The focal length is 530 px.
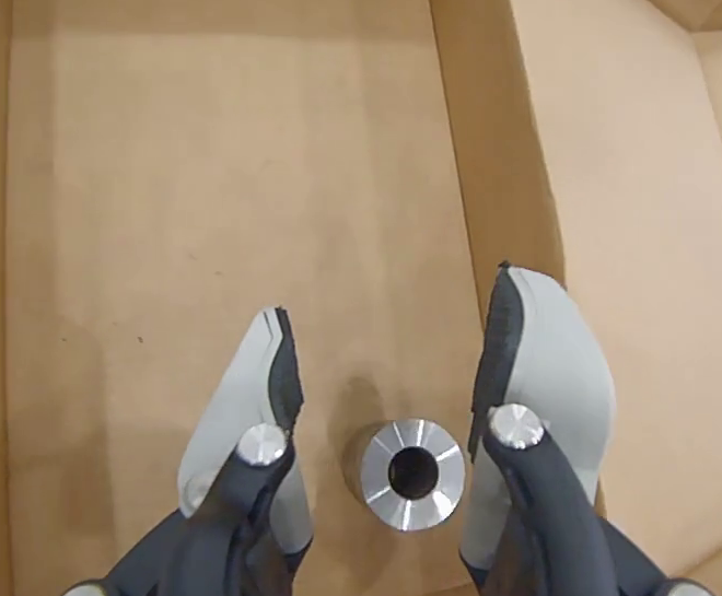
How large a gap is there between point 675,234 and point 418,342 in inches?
5.54

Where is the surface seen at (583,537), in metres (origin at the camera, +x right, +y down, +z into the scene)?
(0.030, 0.033, 0.068)

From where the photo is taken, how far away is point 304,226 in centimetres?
24.8

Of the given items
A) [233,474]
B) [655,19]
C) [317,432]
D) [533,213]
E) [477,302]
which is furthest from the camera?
[655,19]

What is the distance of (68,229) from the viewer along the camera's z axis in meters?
0.231

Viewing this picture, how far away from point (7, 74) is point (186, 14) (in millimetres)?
83

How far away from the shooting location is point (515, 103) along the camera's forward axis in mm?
215

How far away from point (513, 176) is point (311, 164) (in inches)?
3.77

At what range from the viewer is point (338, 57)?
269 mm

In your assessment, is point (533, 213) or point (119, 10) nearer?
point (533, 213)

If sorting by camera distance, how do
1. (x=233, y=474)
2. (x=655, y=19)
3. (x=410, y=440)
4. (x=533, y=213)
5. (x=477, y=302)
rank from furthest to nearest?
1. (x=655, y=19)
2. (x=477, y=302)
3. (x=533, y=213)
4. (x=410, y=440)
5. (x=233, y=474)

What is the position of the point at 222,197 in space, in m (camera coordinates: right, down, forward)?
(-0.063, -0.045, 0.245)

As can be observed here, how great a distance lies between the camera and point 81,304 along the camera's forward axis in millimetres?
226

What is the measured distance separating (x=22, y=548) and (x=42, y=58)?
206mm

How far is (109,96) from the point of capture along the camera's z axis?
24.6 centimetres

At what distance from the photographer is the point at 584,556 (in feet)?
0.216

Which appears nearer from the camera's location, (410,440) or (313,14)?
(410,440)

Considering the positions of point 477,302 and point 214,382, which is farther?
point 477,302

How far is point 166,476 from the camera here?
21.7cm

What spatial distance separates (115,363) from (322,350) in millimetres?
84

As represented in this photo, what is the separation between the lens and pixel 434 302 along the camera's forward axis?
250 mm

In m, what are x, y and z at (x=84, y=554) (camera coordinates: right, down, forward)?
(-0.107, 0.099, 0.206)

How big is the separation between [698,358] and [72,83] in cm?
31.4
